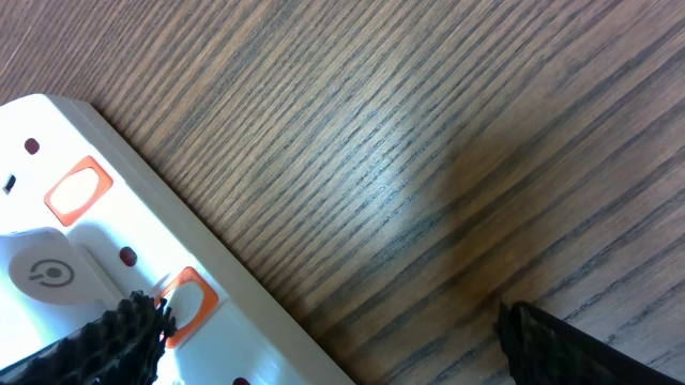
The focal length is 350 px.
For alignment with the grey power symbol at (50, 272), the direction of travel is left.
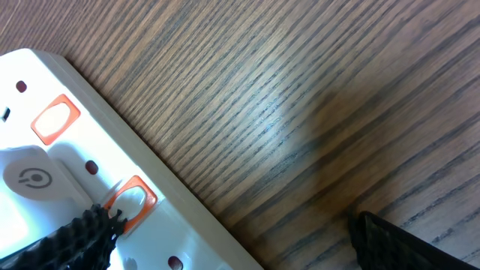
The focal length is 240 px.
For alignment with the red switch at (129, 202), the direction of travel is left.
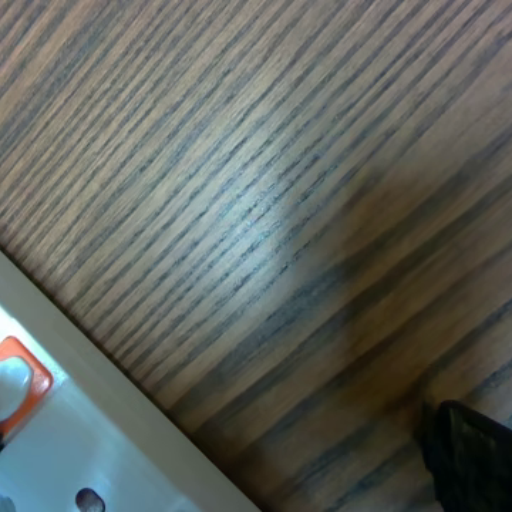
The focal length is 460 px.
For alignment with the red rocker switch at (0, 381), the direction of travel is left.
